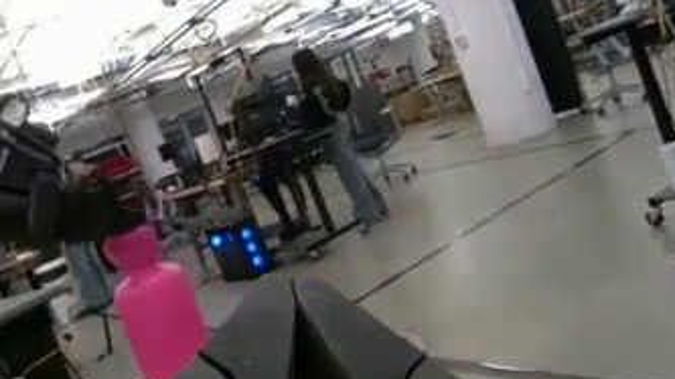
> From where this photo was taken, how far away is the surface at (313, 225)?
5.68 meters
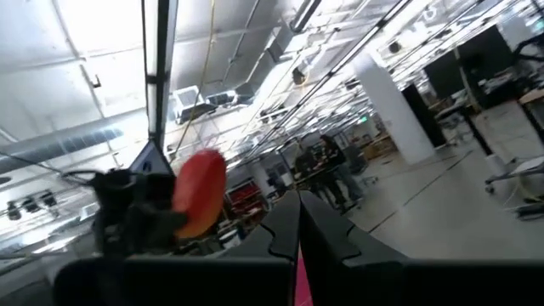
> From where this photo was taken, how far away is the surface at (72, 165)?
4.18 meters
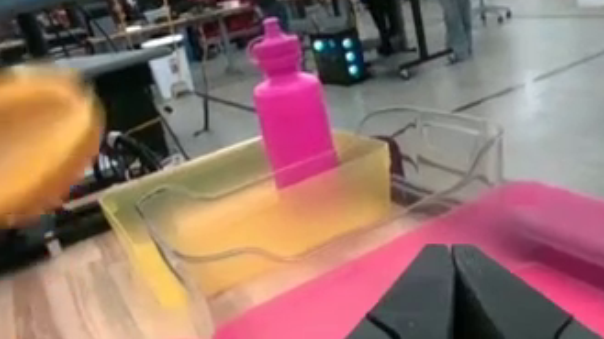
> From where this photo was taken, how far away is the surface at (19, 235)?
0.73 meters
